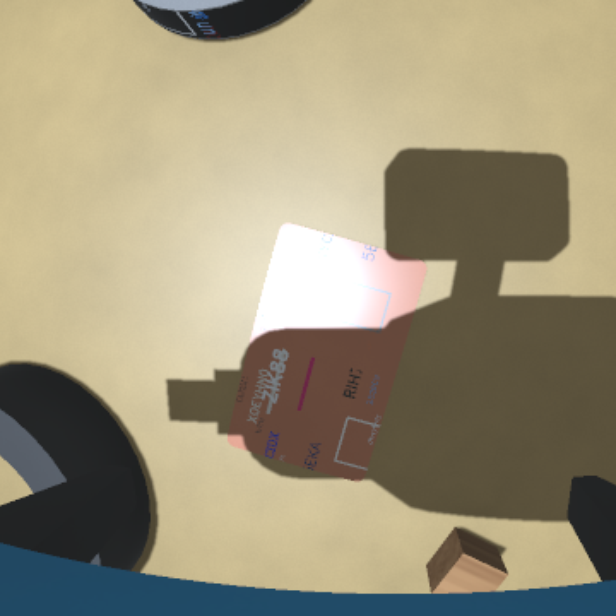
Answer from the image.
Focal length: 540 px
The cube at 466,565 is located 9.2cm from the end effector's fingertips.
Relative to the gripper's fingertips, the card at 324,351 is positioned 1.4cm left, 1.7cm up and 8.1cm forward.
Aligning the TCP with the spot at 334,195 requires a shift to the left.
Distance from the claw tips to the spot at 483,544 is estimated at 10.9cm.
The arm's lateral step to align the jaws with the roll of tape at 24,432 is 10.7cm left.
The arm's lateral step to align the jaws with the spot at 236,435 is 4.8cm left.
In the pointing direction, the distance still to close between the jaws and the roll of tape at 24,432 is 2.9cm.
